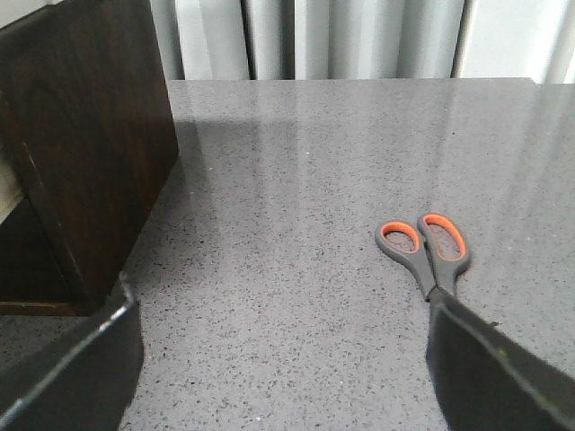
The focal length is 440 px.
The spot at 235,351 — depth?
312 mm
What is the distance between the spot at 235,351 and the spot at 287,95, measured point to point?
457 mm
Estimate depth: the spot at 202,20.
677 mm
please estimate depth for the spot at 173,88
706 mm
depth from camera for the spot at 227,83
718 mm
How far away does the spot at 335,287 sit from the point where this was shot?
358 mm
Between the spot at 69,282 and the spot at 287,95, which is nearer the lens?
the spot at 69,282
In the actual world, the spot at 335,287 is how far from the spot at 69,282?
199 mm
